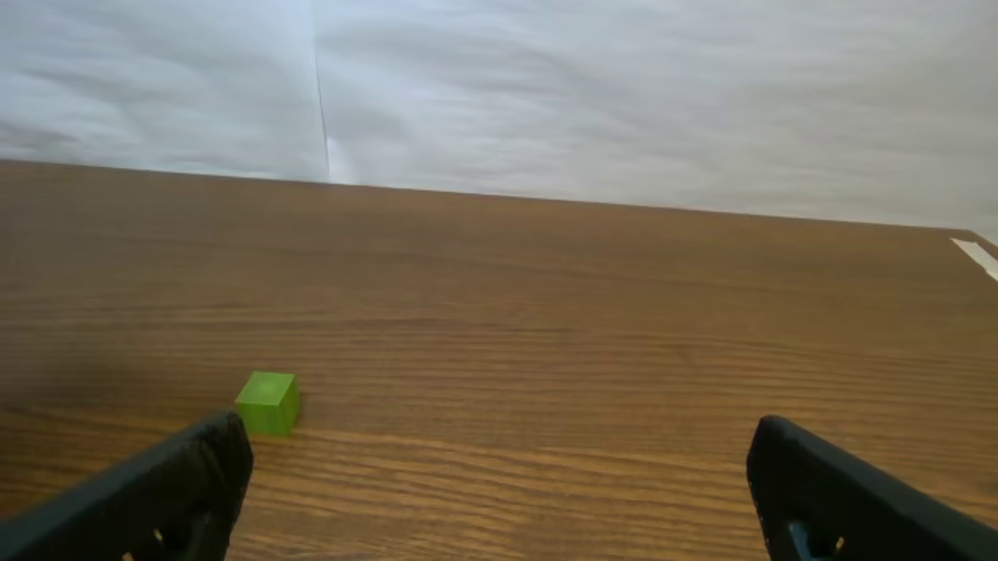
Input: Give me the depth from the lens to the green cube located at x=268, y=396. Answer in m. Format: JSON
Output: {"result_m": 0.305}
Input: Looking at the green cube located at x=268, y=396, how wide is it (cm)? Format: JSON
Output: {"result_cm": 3.6}
